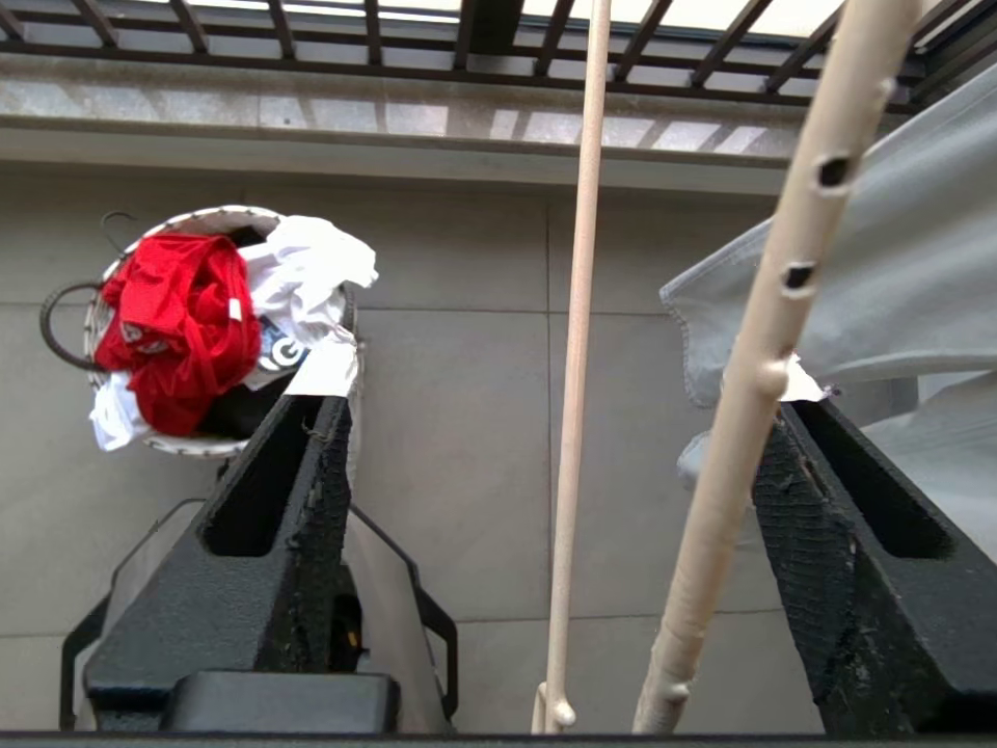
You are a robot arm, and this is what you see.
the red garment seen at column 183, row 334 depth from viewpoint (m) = 0.85
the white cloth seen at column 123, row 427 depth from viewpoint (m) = 0.92
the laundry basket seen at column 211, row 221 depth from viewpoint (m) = 0.95
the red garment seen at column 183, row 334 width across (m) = 0.21
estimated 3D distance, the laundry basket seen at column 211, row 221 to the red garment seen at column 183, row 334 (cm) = 19
